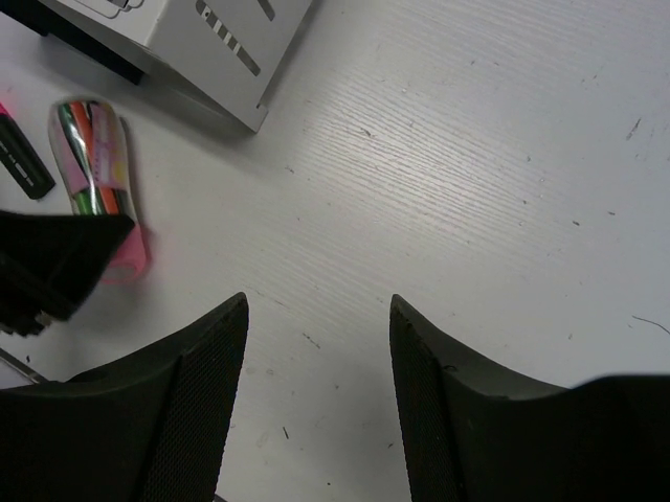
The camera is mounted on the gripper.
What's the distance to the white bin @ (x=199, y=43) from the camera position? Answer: 0.207 meters
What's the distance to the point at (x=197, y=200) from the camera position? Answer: 0.317 meters
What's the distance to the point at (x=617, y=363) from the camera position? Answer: 0.261 meters
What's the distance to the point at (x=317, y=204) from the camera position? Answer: 0.299 meters
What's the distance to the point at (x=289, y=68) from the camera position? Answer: 0.303 meters
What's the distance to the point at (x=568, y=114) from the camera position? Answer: 0.266 meters
